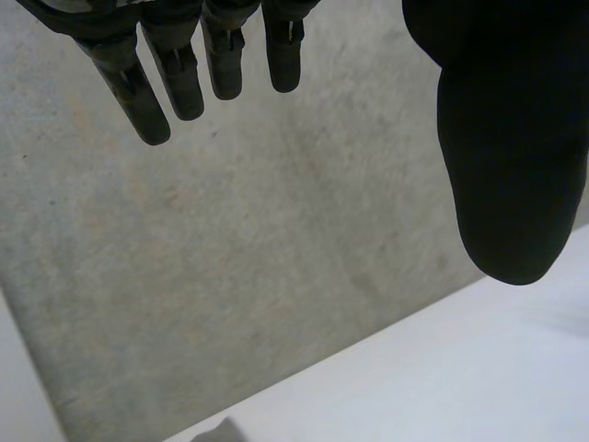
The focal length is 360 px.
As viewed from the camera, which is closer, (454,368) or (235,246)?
(454,368)

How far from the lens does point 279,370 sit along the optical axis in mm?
692

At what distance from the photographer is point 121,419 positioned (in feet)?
2.088

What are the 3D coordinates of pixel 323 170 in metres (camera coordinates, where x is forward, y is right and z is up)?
(0.727, 0.056, 0.107)

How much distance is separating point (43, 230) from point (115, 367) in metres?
0.272

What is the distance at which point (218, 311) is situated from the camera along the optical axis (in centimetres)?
67.6

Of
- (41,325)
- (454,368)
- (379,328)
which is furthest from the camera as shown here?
(379,328)

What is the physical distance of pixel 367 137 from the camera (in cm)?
74.8

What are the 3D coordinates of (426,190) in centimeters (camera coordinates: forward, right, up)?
(76.8, 27.9, 7.2)

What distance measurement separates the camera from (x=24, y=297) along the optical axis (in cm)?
61.3

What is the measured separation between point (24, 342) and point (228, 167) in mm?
453

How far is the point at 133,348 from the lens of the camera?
2.117ft

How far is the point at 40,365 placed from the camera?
61.2 cm

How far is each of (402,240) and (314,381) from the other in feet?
1.085

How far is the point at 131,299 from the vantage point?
25.51 inches

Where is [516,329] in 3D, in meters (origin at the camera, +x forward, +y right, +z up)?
(0.518, 0.320, -0.152)

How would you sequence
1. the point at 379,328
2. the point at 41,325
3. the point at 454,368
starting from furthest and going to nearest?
the point at 379,328 → the point at 41,325 → the point at 454,368

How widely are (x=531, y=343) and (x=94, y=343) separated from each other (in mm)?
687

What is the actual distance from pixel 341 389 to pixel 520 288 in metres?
0.366

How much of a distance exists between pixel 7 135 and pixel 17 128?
20mm

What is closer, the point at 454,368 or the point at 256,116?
the point at 454,368

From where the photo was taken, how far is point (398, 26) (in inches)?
30.40

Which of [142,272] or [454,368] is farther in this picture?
[142,272]
